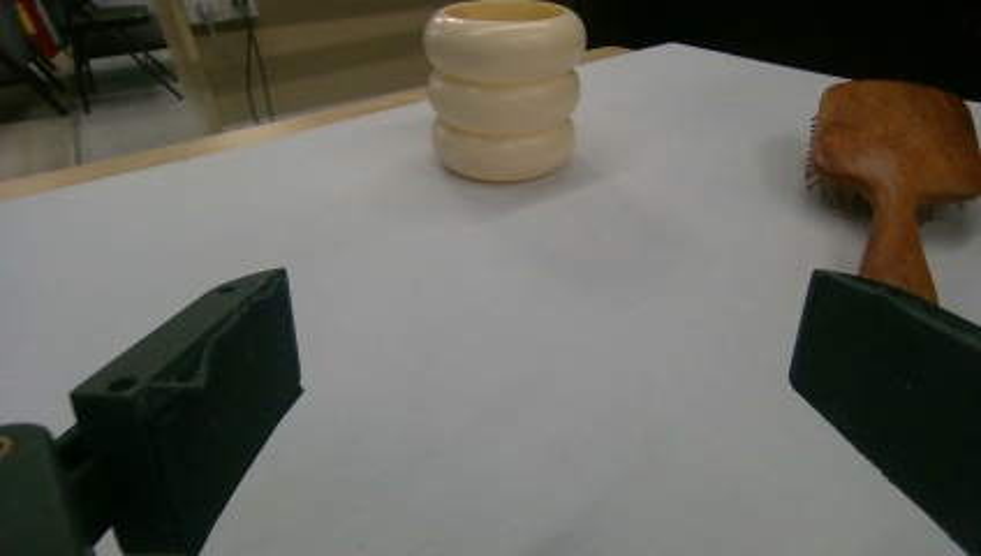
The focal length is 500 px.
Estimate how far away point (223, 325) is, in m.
0.071
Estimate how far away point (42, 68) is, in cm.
278.1
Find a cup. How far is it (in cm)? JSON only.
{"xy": [503, 93], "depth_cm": 30.4}
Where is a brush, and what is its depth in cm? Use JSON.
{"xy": [896, 151], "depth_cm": 28.2}
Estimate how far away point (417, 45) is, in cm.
157.9
